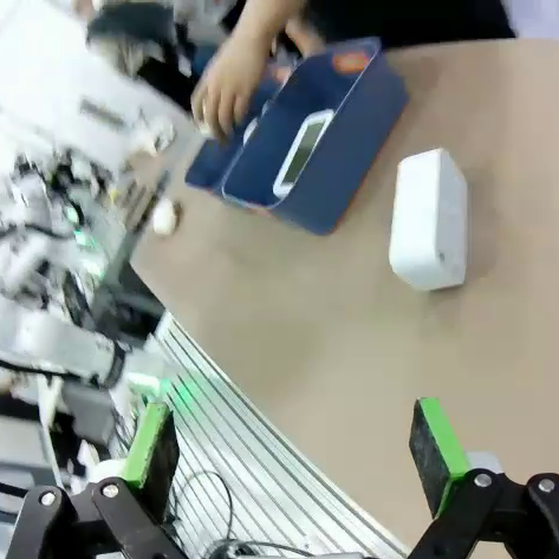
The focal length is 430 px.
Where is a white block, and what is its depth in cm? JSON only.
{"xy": [429, 219], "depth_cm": 37.4}
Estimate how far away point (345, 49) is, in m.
0.567
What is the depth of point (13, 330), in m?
0.809
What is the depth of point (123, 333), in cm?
244.3
